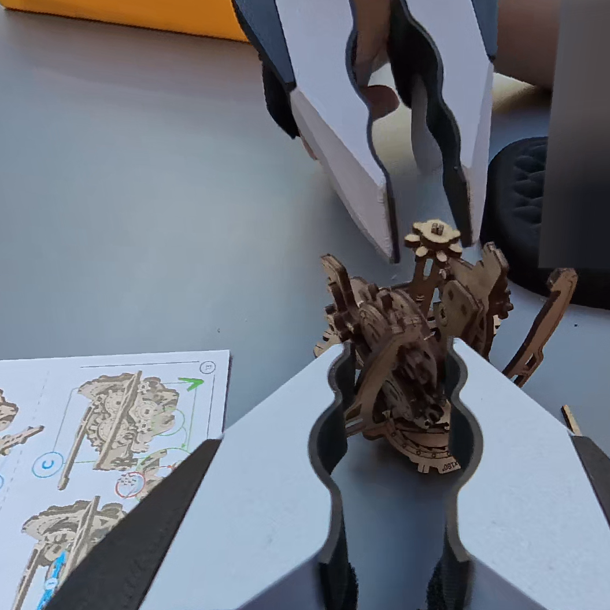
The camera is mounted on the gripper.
farthest of pixel [44, 73] and pixel [53, 457]:
Pixel [44, 73]
pixel [522, 32] distance to camera:
300 mm
which nearer pixel [33, 415] or pixel [187, 185]:
Pixel [33, 415]
farther from viewpoint pixel [262, 416] vs pixel [30, 583]:
Pixel [30, 583]
straight-line distance pixel [187, 185] to pixel [522, 32]:
224 mm
3D dist pixel [44, 73] to pixel [262, 416]:
369 mm
